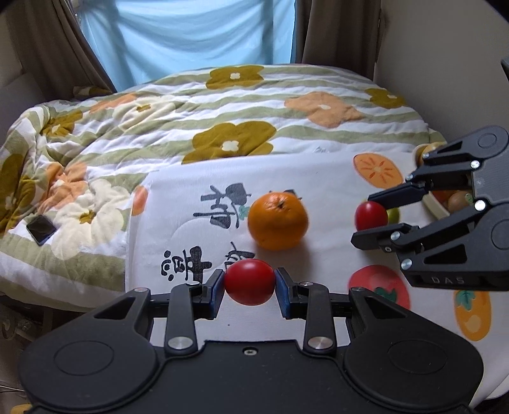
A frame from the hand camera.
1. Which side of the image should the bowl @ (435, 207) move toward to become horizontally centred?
left
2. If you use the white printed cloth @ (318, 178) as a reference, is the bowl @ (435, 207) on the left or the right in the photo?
right
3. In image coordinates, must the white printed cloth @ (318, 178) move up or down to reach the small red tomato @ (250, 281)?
down
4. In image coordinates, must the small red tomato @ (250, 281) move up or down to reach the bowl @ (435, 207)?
up
